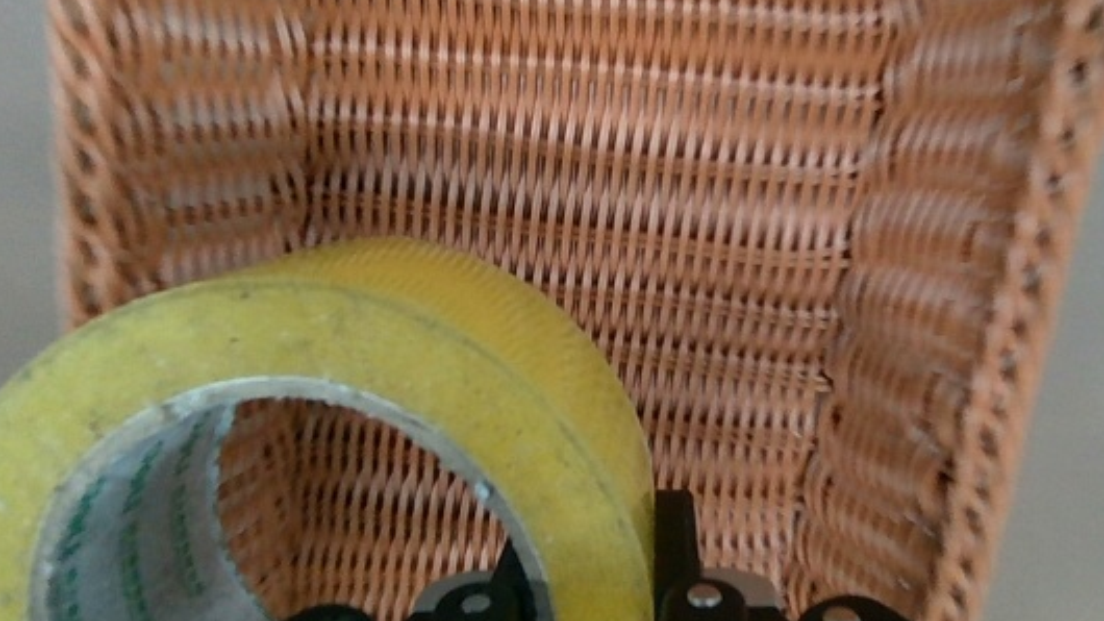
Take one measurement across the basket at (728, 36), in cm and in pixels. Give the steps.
Actual size ≈ 24.5 cm
Opposite edges: (63, 194), (1084, 194)
Apparent size = 1084 − 63 = 1021 px
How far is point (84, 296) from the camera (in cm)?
20.7
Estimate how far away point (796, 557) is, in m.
0.266
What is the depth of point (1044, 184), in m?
0.181
